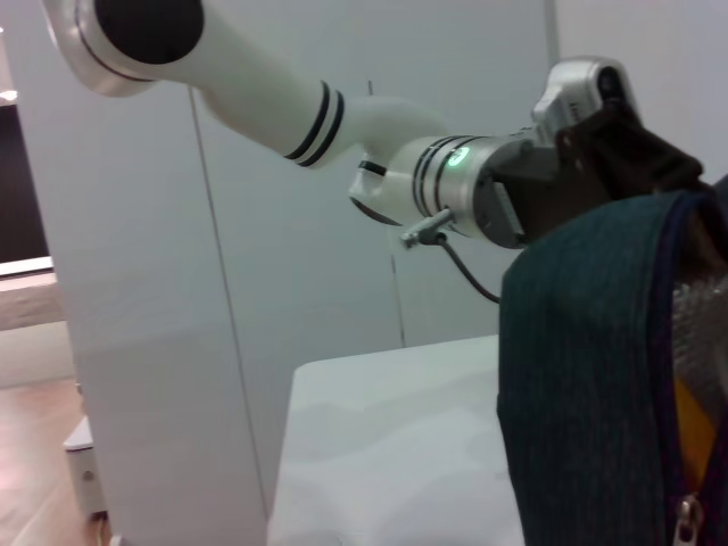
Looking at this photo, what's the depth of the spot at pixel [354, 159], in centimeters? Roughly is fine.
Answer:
Approximately 145 cm.
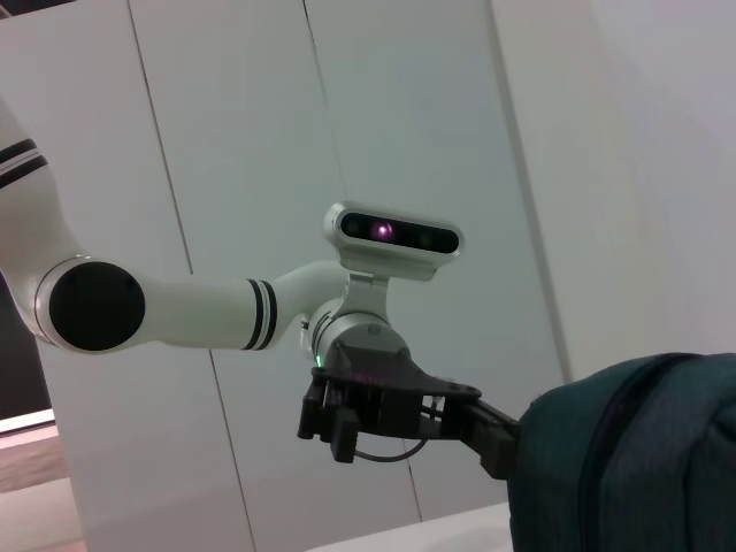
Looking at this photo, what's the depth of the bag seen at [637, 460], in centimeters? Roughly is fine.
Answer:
Approximately 37 cm.
